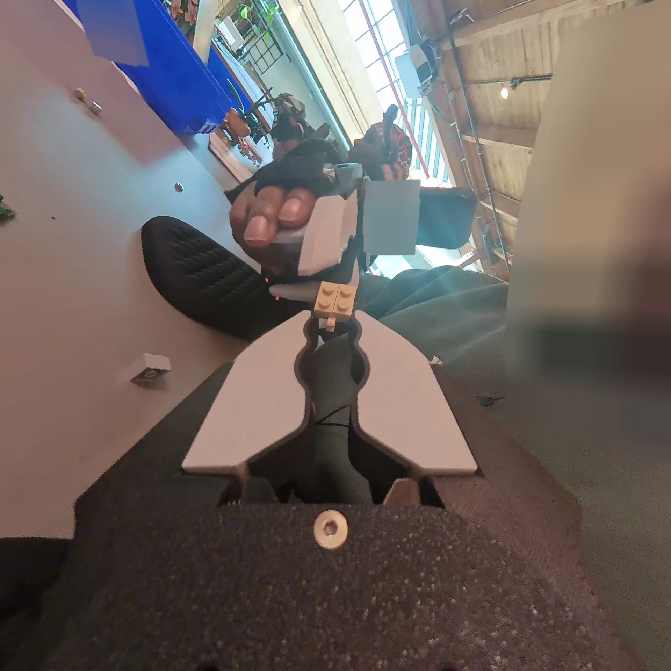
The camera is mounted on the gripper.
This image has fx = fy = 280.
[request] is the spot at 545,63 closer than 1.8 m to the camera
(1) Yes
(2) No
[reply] (2)
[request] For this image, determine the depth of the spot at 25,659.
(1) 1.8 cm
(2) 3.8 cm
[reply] (2)
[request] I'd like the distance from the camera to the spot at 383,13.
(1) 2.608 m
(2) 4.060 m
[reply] (2)
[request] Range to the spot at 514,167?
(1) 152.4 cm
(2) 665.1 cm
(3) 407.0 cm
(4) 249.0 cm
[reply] (3)
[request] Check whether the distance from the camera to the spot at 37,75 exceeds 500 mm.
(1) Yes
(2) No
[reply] (2)
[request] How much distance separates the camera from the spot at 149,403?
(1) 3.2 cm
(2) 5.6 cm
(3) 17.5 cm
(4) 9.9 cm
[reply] (3)
